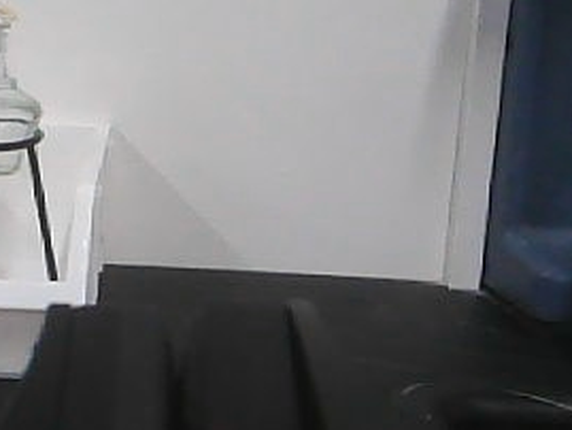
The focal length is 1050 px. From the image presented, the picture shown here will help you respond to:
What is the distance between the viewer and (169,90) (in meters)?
0.81

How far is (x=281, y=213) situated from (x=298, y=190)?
2.3cm

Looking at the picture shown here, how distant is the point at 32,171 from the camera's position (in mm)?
675

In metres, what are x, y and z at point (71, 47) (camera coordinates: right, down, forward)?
(-0.164, -0.127, 0.787)

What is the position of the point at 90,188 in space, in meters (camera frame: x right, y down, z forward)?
(-0.119, -0.016, 0.635)

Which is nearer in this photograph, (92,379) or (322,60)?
(92,379)

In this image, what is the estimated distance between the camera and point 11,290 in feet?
1.96

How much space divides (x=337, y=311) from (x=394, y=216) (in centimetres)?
10.4

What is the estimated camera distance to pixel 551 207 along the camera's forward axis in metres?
0.83

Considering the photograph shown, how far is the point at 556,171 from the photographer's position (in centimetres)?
82.1

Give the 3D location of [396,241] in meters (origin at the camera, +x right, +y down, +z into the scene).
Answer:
(0.087, 0.020, 0.859)

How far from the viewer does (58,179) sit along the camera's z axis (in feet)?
2.53

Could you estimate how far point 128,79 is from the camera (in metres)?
0.80

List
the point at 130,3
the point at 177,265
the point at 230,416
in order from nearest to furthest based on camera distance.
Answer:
1. the point at 230,416
2. the point at 130,3
3. the point at 177,265

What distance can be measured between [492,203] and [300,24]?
20.2 cm

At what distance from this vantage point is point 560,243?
2.675 ft

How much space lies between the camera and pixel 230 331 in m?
0.11

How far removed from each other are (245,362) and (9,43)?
721 millimetres

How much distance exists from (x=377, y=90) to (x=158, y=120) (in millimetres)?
172

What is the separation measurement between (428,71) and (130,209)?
257 mm

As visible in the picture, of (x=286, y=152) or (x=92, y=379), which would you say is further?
(x=286, y=152)

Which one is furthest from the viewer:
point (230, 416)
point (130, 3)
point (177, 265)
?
point (177, 265)
